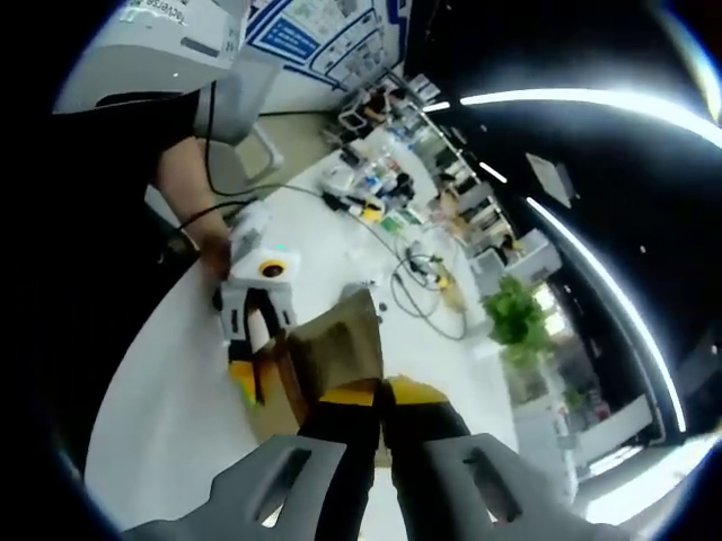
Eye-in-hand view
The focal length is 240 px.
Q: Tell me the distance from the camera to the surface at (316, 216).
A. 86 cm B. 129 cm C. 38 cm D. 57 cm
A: D
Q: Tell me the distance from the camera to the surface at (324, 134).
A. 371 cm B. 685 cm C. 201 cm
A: A
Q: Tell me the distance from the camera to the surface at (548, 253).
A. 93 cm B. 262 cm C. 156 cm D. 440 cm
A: D
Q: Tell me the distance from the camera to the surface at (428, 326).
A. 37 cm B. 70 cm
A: B
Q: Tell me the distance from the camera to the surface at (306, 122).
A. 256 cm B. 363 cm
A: B
